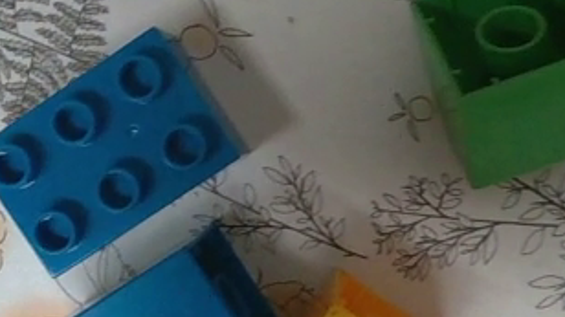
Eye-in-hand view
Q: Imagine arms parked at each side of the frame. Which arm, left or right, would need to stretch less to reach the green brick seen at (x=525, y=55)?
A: Right
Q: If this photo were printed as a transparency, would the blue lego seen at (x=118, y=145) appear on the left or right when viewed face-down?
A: Right
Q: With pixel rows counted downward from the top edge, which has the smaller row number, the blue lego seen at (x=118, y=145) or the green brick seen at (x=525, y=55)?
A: The green brick
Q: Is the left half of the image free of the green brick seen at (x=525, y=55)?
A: Yes
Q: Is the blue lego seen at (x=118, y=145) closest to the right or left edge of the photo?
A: Left
